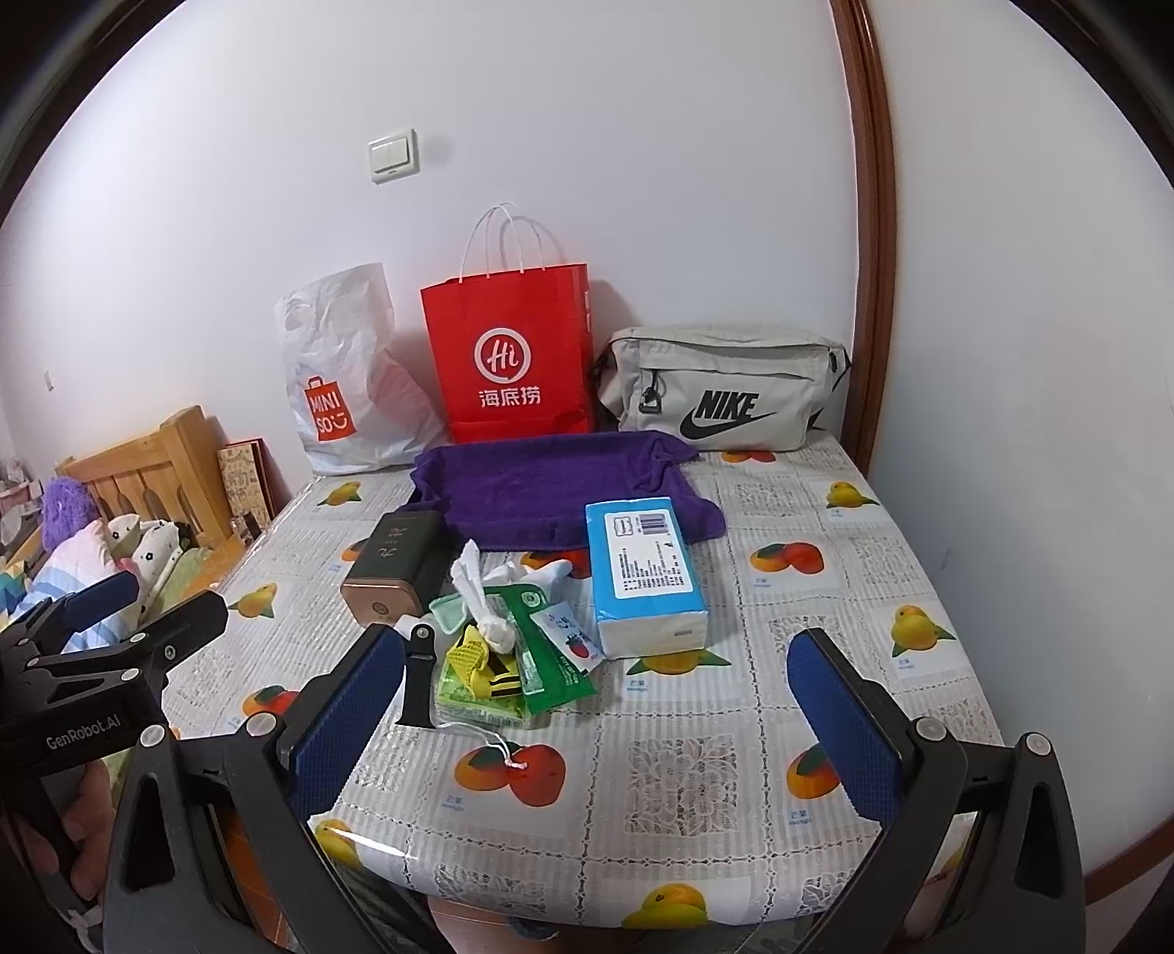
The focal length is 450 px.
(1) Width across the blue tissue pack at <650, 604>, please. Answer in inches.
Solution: About 3.4 inches across.
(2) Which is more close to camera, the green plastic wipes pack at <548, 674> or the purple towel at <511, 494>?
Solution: The green plastic wipes pack, I think.
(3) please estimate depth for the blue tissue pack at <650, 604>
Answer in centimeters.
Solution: Its depth is about 34.6 centimeters.
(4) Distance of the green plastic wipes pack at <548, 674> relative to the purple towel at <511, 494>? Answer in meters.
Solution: roughly 0.317 meters
